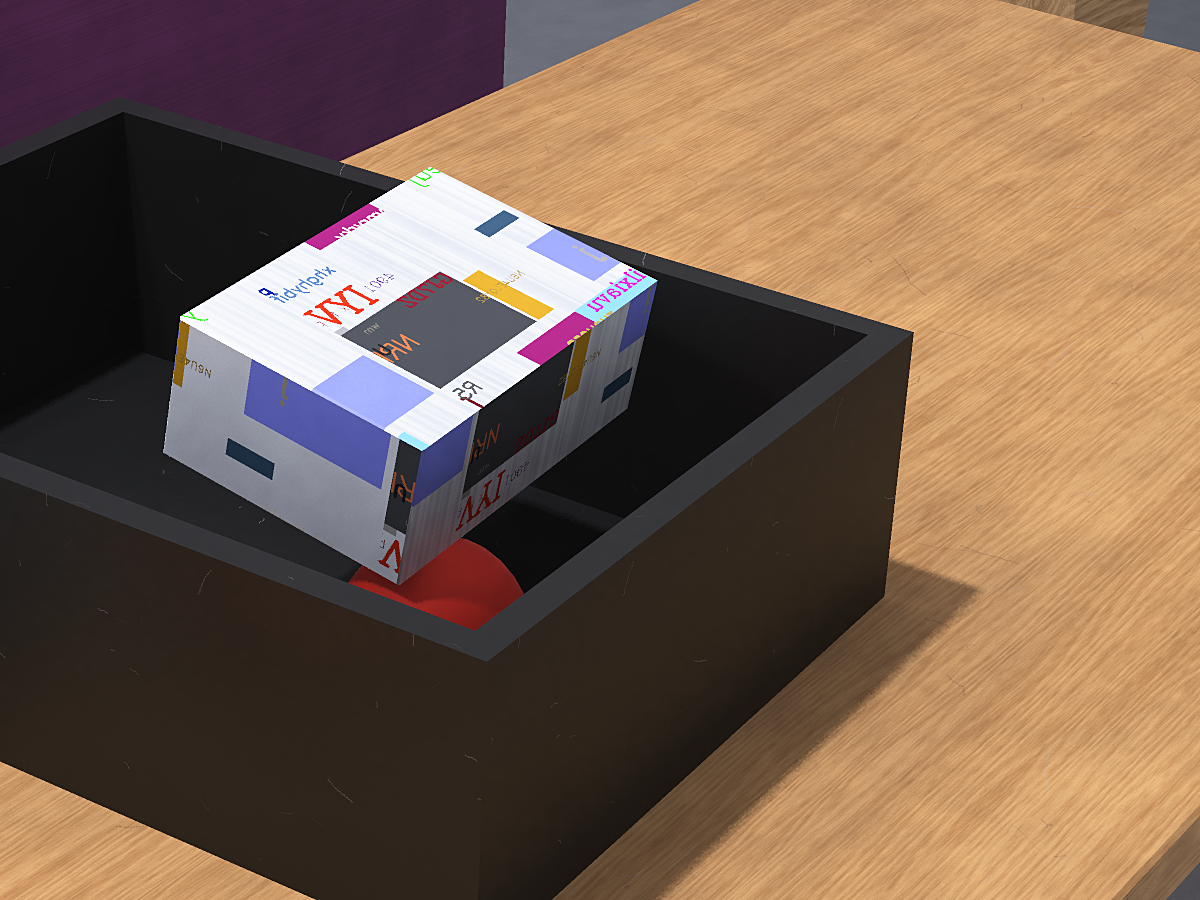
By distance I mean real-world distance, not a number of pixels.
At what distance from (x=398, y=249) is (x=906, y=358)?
203mm

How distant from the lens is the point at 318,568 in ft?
3.89

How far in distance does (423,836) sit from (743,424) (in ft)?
0.95

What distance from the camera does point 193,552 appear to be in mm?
962

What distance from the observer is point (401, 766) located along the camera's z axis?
0.95 m

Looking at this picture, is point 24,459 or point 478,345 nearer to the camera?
point 478,345

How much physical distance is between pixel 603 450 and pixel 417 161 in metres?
0.40

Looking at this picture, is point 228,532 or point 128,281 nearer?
point 228,532

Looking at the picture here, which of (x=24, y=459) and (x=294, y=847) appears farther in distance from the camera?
(x=24, y=459)

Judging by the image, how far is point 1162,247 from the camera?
152.8 cm

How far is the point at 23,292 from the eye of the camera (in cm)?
127.7

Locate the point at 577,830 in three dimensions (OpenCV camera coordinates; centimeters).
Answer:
(-0.8, 13.1, 100.3)

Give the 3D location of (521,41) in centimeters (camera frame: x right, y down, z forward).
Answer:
(-9.6, -49.8, 355.3)

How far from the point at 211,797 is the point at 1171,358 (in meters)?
0.60

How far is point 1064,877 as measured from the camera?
40.46 inches

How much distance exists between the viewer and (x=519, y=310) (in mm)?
1085

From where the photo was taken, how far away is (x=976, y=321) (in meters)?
1.44
